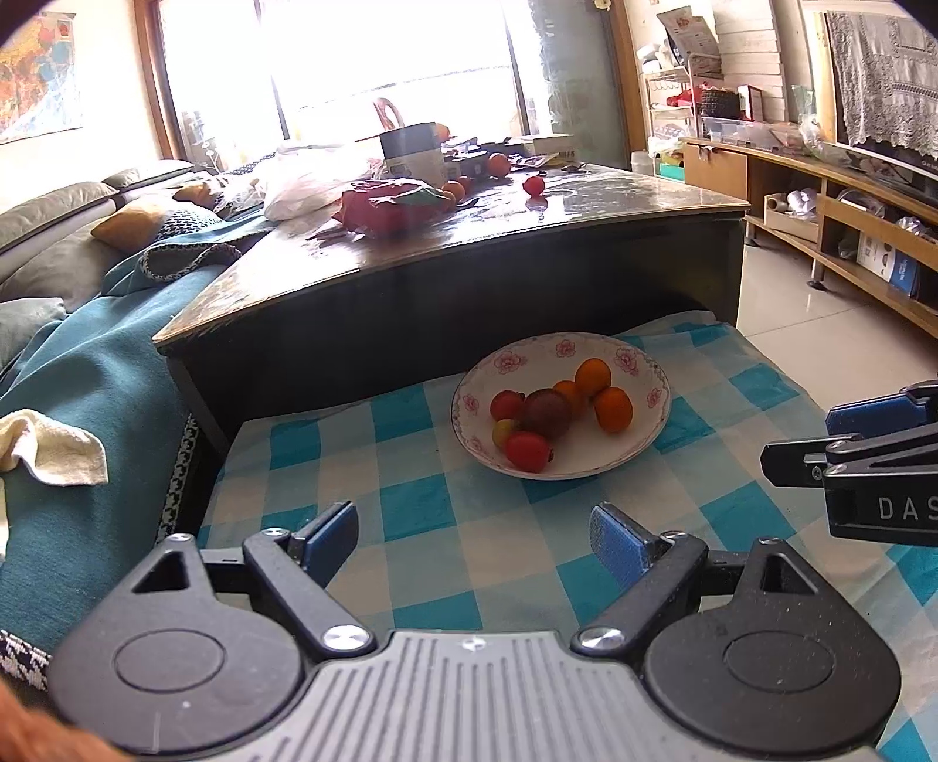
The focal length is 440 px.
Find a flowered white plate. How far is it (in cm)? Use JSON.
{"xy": [526, 366], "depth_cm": 42.0}
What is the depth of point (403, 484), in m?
0.356
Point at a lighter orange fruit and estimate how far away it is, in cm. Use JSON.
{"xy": [564, 387], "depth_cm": 35.4}
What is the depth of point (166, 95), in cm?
165.8
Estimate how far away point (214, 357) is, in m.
0.383
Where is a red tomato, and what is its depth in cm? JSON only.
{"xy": [529, 451], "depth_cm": 31.6}
